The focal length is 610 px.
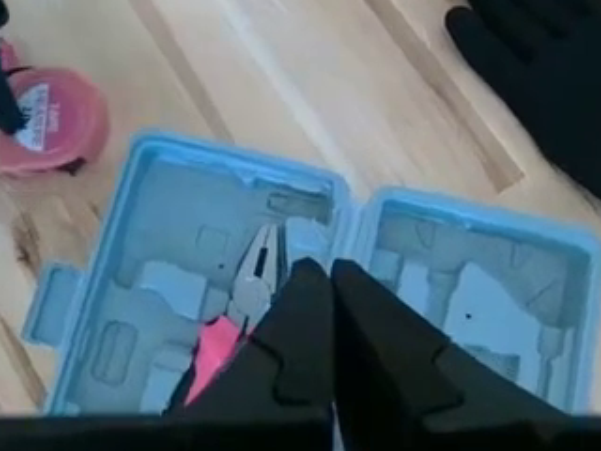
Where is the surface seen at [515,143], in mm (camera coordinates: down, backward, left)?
(-46, -339, -119)

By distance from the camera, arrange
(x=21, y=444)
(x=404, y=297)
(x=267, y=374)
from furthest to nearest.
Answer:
(x=404, y=297) → (x=267, y=374) → (x=21, y=444)

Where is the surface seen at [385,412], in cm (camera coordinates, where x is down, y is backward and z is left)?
(2.2, -7.2, -1.0)

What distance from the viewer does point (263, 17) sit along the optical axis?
35.5cm

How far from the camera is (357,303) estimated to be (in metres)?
0.087

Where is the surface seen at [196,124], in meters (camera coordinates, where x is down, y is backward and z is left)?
(-0.058, -0.344, 0.060)

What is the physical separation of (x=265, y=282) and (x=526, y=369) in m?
0.136

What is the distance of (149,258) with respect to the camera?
32.7cm

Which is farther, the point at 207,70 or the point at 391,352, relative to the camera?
the point at 207,70

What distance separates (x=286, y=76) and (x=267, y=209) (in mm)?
81

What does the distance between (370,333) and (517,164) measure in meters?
0.286

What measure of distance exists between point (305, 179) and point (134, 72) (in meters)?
0.122

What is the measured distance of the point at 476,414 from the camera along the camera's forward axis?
6.0 centimetres

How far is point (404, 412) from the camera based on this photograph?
0.065 meters

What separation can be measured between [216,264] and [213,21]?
14.6 cm

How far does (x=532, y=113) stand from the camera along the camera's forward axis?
33.3 centimetres

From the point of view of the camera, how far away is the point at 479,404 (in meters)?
0.062

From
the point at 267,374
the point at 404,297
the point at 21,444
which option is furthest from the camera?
the point at 404,297

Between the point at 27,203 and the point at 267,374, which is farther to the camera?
the point at 27,203

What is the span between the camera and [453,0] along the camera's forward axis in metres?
0.355

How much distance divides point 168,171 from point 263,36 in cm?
9.8

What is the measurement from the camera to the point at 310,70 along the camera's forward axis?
1.144 feet

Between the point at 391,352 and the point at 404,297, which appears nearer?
the point at 391,352
